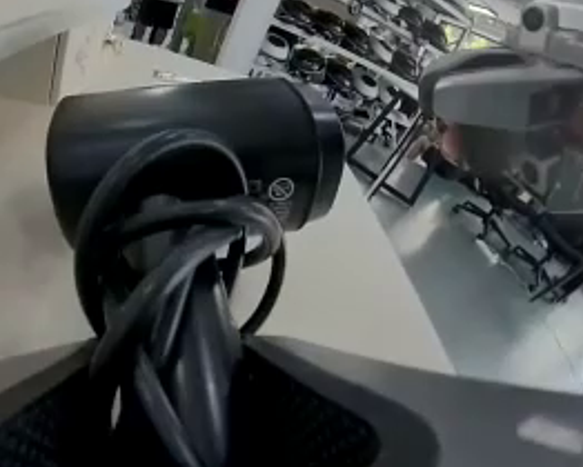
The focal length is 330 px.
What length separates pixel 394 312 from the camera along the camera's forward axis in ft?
0.859

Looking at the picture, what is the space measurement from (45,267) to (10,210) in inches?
1.71

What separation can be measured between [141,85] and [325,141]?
11.05 inches

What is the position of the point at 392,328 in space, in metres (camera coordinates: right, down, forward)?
(0.072, 0.066, 0.249)

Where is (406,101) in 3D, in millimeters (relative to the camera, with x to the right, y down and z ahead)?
(1198, -1266, 3347)

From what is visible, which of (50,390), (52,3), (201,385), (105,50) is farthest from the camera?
(105,50)

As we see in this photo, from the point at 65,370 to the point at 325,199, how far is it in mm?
104

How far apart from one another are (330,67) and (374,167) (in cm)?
104.0

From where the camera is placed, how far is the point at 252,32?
254.7 centimetres

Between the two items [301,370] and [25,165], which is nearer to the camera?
[301,370]

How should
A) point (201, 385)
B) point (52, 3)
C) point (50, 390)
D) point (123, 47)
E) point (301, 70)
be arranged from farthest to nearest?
point (301, 70) > point (123, 47) > point (52, 3) > point (201, 385) > point (50, 390)

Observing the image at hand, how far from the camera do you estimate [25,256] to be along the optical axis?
128mm

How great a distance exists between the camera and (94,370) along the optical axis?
76 millimetres

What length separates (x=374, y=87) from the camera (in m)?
3.330

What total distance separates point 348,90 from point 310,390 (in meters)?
3.541

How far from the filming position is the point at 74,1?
0.521ft

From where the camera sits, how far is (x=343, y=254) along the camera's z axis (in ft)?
0.920

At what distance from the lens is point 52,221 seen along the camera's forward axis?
150mm

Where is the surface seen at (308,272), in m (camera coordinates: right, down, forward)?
(0.012, 0.027, 0.241)

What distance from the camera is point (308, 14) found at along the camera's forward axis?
2745mm

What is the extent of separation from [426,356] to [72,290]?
231 mm

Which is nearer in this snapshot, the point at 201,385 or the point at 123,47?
the point at 201,385

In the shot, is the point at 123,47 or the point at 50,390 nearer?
the point at 50,390
